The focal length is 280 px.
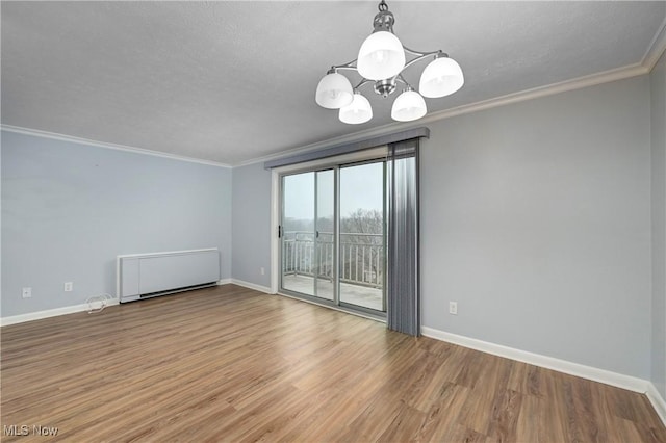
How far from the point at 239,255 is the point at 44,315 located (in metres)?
2.67

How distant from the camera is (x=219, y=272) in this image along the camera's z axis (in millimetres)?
5145

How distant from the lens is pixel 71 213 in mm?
3732

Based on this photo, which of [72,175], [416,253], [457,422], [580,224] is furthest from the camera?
[72,175]

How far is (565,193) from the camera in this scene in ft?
7.47

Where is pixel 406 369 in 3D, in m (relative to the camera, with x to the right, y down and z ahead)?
(0.61, 1.24, 2.30)

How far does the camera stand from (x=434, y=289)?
2.93 m

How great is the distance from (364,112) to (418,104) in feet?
1.13

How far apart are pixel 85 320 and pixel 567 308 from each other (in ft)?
16.9

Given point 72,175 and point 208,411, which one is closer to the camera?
point 208,411

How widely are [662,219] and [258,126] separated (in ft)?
11.7

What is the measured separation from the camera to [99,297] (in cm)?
394

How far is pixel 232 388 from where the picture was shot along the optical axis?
204cm

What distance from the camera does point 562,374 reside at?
2.22 meters

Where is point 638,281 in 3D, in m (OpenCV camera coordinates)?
(2.24, 0.44, 2.02)

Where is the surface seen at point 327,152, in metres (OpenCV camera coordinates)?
(-0.08, -0.95, 3.77)

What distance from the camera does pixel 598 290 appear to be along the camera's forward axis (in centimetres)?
214

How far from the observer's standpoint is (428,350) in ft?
8.66

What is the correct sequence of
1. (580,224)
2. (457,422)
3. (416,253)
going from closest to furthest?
(457,422) → (580,224) → (416,253)

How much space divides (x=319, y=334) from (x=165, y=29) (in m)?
2.87

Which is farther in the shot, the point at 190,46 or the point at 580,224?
the point at 580,224

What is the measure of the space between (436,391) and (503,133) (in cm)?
229

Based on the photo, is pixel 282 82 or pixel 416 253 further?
pixel 416 253
